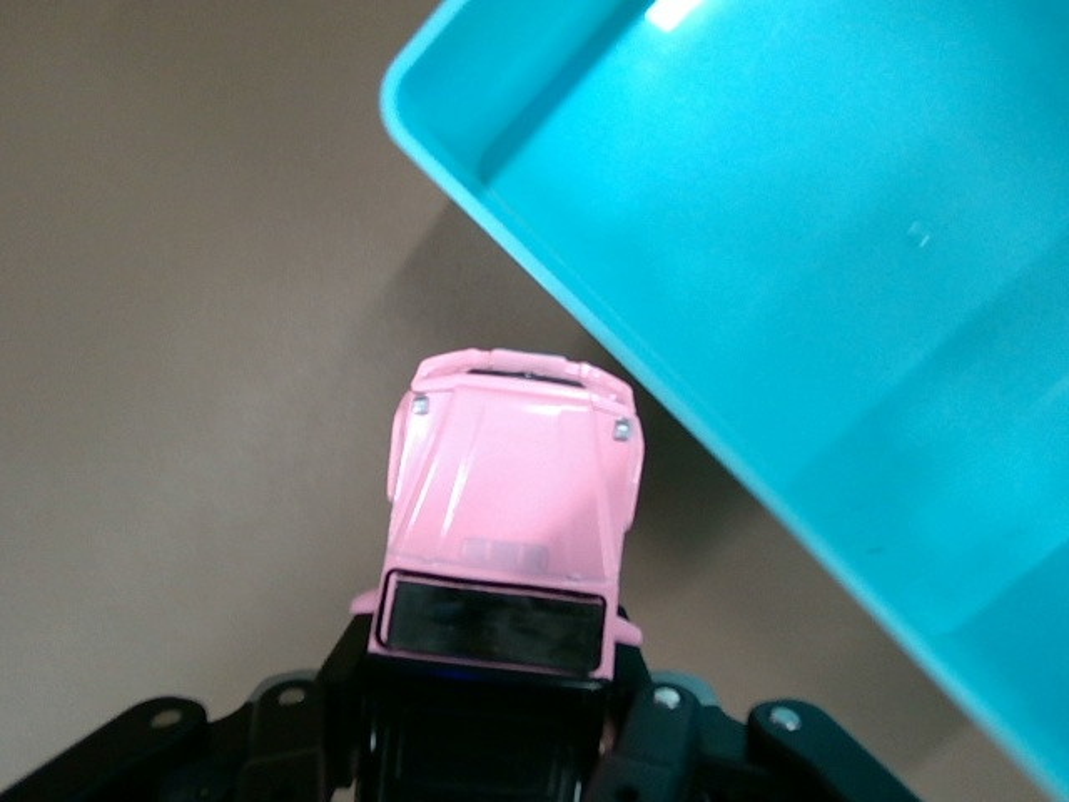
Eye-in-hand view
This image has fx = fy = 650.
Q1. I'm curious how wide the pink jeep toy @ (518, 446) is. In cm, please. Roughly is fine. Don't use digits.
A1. Five centimetres

